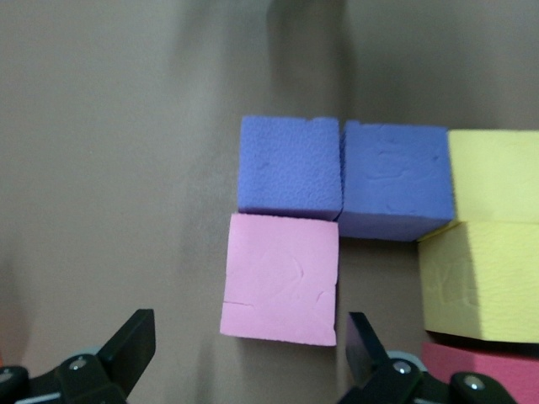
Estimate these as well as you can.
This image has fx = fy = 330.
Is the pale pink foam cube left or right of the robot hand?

right

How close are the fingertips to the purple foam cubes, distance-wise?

9.0cm

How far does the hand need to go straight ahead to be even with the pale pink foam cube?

0.7cm

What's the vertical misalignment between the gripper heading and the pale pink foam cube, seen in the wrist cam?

up 2.3cm

